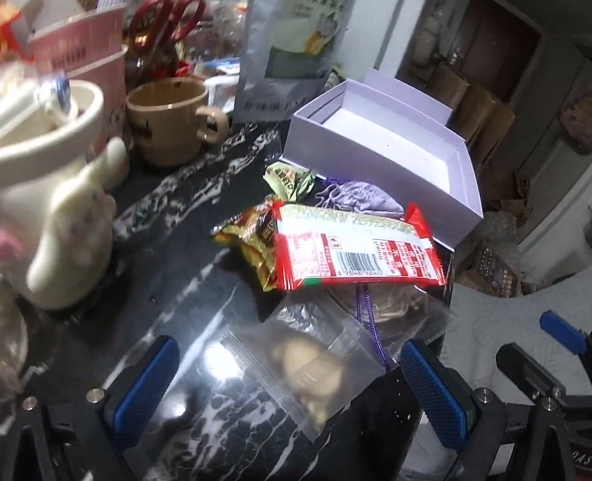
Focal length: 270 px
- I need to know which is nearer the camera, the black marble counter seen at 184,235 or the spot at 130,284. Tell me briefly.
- Looks like the spot at 130,284.
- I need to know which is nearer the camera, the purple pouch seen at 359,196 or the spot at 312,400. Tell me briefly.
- Looks like the spot at 312,400.
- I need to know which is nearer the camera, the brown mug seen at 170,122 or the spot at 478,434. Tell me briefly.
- Looks like the spot at 478,434.
